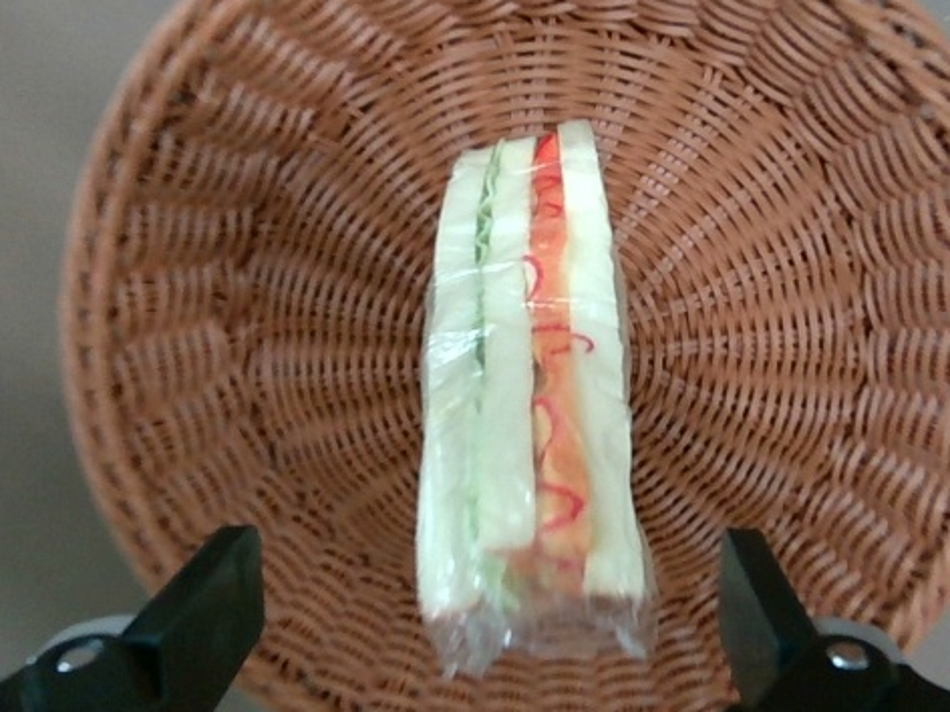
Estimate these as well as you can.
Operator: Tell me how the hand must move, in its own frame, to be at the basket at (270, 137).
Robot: Move the gripper 8.1 centimetres to the left, 8.6 centimetres up and 11.0 centimetres forward.
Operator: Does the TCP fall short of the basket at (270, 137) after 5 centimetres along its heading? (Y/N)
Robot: Y
